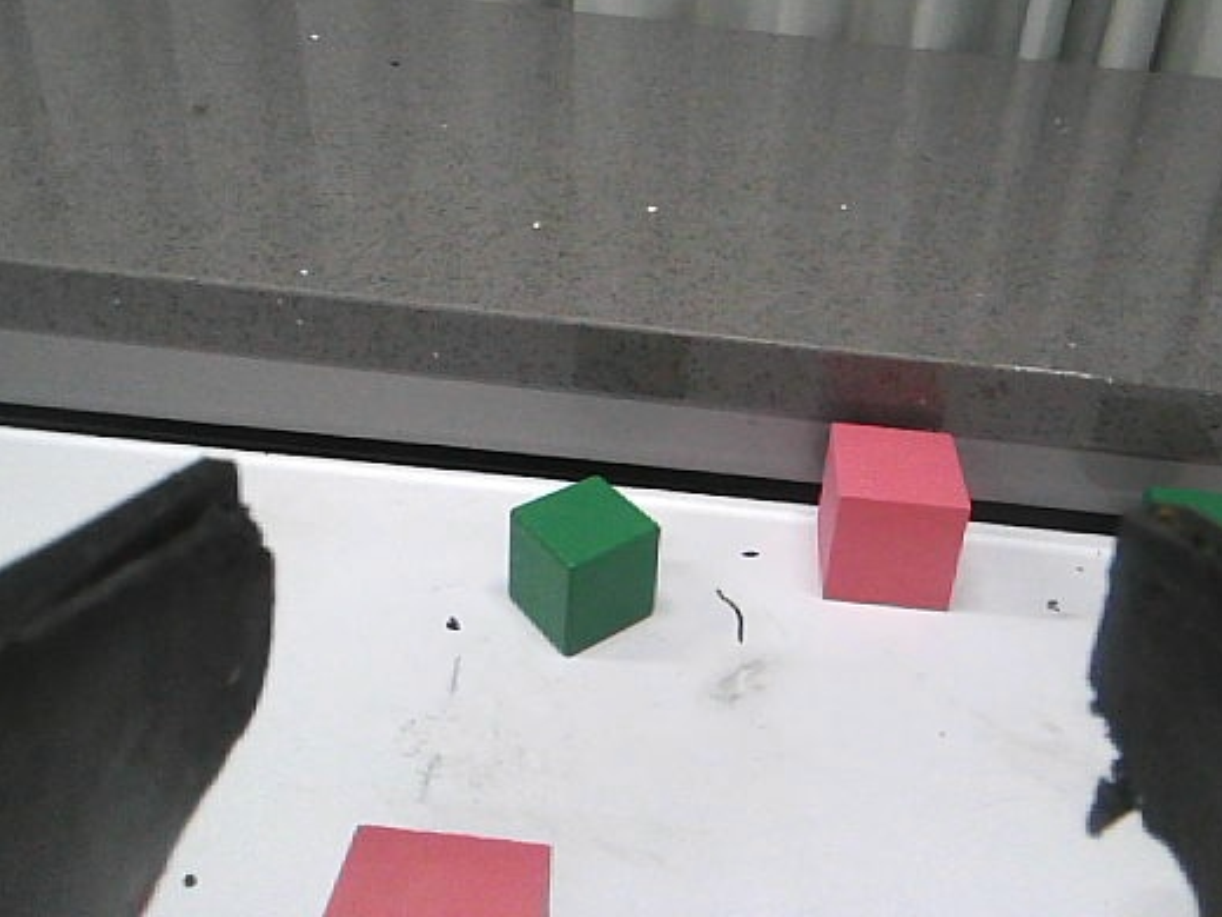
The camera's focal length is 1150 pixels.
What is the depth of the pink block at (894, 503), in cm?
53.8
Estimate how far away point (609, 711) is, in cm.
47.0
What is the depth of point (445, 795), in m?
0.428
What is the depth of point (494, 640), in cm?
49.9
